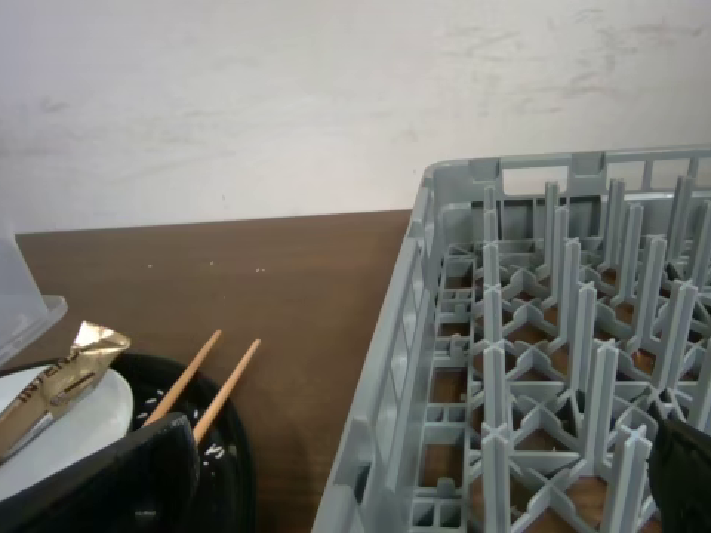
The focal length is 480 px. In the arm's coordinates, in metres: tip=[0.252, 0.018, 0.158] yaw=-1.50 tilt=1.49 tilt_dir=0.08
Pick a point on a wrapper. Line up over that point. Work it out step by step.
Wrapper: pixel (67, 379)
Going straight down, the gripper lands: below the image
Gap right in the image ≈ -0.271 m
Gap up in the image ≈ 0.192 m
Image right, in the arm's axes = (cos(yaw), sin(yaw)) = (cos(-1.50), sin(-1.50)) = (0.071, -0.997)
Image up, in the arm's axes = (-sin(yaw), cos(yaw)) = (0.997, 0.071)
Move = gap right × image right + gap up × image up = -0.271 × (0.071, -0.997) + 0.192 × (0.997, 0.071) = (0.172, 0.284) m
Goal = tip + move = (0.252, 0.018) + (0.172, 0.284) = (0.424, 0.302) m
Length of the move = √(0.172² + 0.284²) = 0.332 m
Lined up to begin with (within 0.02 m)? 0.332 ≥ 0.02, so no
